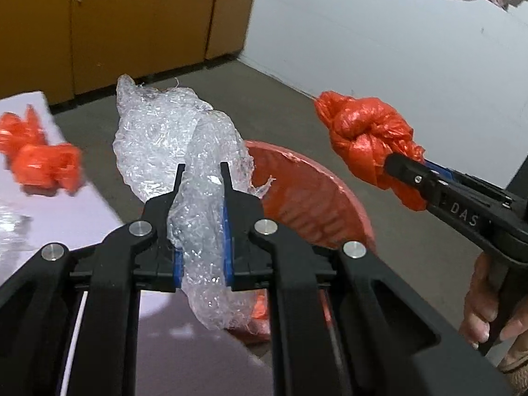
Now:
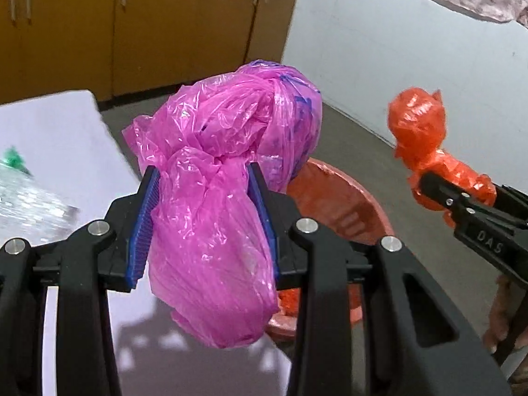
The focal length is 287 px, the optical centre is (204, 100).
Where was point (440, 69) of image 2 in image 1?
[406, 48]
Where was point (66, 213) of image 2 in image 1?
[18, 226]
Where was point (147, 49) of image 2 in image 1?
[106, 45]
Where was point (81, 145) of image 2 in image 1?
hidden
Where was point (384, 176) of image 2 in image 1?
hidden
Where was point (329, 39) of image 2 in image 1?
[291, 24]
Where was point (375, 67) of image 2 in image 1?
[339, 49]
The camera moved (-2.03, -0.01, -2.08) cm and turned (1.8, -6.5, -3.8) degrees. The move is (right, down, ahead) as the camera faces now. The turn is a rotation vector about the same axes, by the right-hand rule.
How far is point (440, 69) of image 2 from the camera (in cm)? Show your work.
In image 1: (406, 48)
Lens distortion: too large to triangulate
Depth ≈ 104.3 cm
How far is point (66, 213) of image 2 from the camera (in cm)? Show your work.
In image 1: (18, 226)
Lens distortion: too large to triangulate
Depth ≈ 24.4 cm
